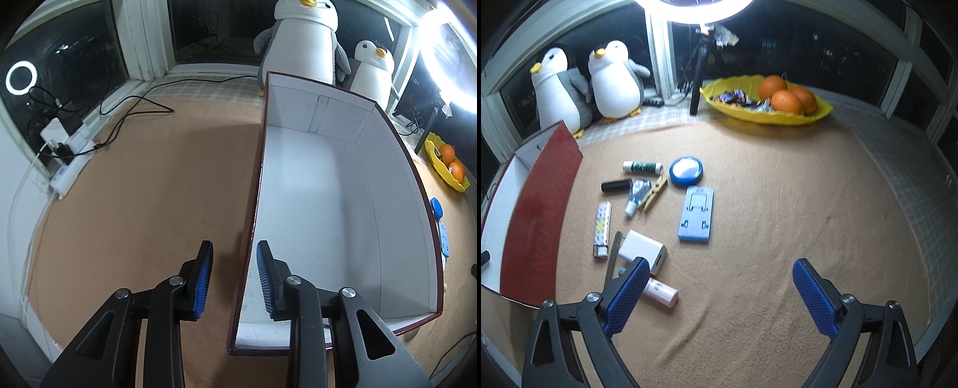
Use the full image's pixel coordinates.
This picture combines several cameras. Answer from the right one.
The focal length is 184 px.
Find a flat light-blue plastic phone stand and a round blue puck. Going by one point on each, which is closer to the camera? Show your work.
Flat light-blue plastic phone stand: pixel (696, 213), depth: about 22.8 cm
Round blue puck: pixel (686, 170), depth: about 25.8 cm
Depths: 22.8 < 25.8
Closer: flat light-blue plastic phone stand
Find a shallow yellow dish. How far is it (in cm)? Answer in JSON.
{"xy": [767, 116], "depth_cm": 29.2}
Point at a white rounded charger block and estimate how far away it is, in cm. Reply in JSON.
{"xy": [640, 249], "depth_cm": 18.5}
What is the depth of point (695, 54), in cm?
30.5
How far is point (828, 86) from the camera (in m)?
0.457
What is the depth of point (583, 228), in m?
0.220
